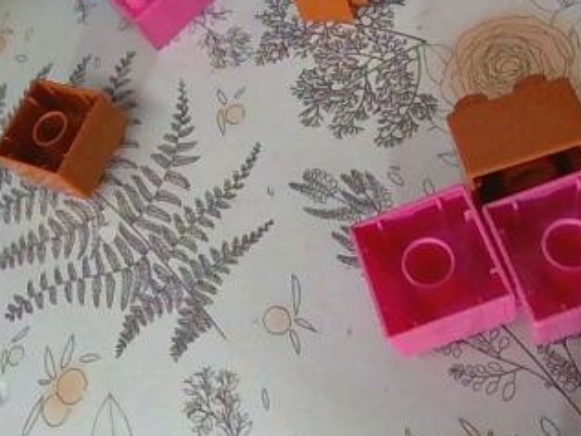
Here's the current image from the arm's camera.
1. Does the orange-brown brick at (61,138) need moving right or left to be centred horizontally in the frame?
Right
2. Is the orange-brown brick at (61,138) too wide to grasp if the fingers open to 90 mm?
No
